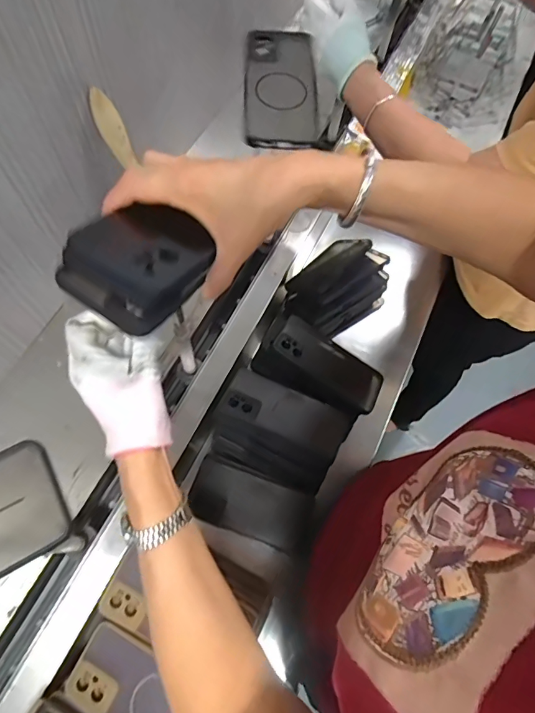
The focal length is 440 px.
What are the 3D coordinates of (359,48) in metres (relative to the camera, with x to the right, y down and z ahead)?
(0.117, -0.391, 0.554)

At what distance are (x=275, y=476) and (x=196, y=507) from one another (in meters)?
0.12

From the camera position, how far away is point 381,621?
0.767ft

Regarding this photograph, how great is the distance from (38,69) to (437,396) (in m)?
1.07

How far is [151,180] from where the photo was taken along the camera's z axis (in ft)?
1.02

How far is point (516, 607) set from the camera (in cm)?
19.4

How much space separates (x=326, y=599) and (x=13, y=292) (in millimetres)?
511

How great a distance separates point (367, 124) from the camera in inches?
22.23

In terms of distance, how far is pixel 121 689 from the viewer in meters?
0.46

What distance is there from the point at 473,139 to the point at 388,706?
1.11 m

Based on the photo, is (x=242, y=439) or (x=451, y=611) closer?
(x=451, y=611)

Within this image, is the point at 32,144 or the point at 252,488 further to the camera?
the point at 252,488

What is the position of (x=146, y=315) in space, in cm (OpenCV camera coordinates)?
(-8.0, -2.7, 28.8)

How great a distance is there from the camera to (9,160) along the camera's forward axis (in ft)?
1.52

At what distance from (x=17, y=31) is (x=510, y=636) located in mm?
586

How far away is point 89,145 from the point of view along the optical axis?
557 mm

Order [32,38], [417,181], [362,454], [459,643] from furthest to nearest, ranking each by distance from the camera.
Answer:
[362,454] > [32,38] > [417,181] > [459,643]

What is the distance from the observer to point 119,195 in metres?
0.31

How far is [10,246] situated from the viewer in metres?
0.52

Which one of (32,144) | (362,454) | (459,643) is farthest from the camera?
(362,454)

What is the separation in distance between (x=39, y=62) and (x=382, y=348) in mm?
866

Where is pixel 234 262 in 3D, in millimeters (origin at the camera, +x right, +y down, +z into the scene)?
(-24, -70, 324)

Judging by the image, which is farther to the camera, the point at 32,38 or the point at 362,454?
the point at 362,454
